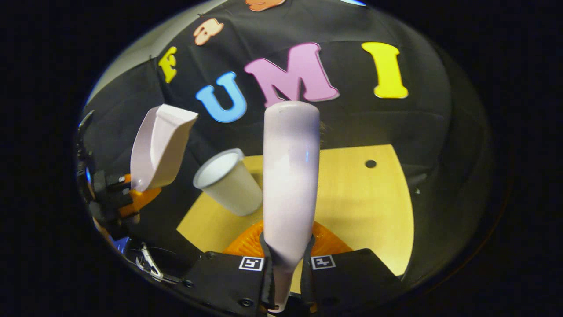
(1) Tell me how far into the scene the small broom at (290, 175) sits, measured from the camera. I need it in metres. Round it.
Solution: 0.08m
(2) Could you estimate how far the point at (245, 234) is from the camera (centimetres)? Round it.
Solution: 10cm
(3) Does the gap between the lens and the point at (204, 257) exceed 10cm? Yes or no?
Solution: No
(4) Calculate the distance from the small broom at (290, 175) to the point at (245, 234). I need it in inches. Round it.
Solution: 3in
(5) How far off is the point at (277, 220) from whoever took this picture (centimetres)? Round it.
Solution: 9cm
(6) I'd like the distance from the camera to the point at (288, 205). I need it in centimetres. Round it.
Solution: 8cm
